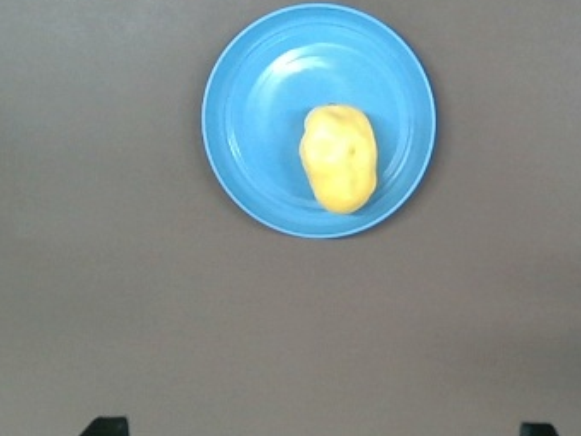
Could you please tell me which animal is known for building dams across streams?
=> Beavers are known for building dams across streams.
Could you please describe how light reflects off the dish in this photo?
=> A bright, whitish glare shows on the upper left part of the dish's inner surface.
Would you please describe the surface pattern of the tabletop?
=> The tabletop is a plain, mostly uniform grey-brown with no bold pattern.
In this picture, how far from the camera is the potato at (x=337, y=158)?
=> Approx. 53.4 cm
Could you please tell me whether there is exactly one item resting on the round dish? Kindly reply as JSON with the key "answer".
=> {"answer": "yes"}
